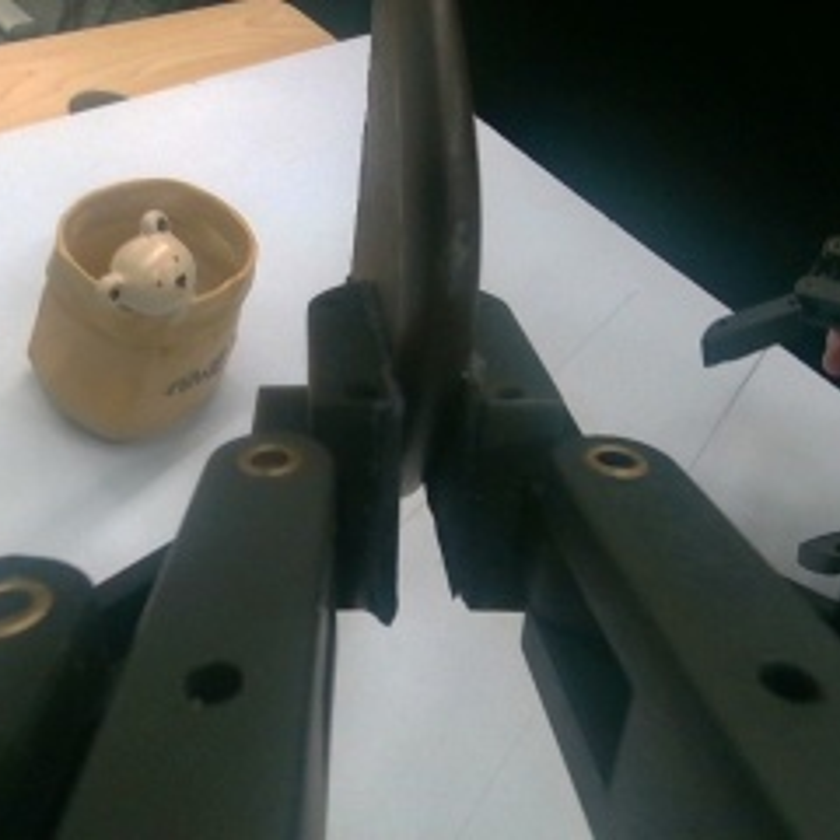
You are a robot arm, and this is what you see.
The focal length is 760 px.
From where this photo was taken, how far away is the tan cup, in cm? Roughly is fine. 28 cm.
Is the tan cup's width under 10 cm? Yes.
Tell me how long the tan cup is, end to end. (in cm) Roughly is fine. 11 cm.
